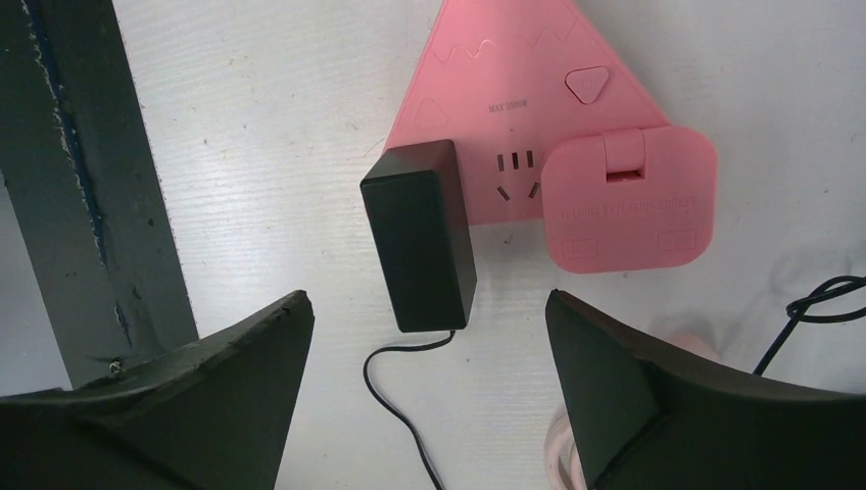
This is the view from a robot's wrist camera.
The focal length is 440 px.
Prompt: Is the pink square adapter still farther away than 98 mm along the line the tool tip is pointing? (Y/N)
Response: N

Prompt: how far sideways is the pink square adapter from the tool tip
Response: Right 57 mm

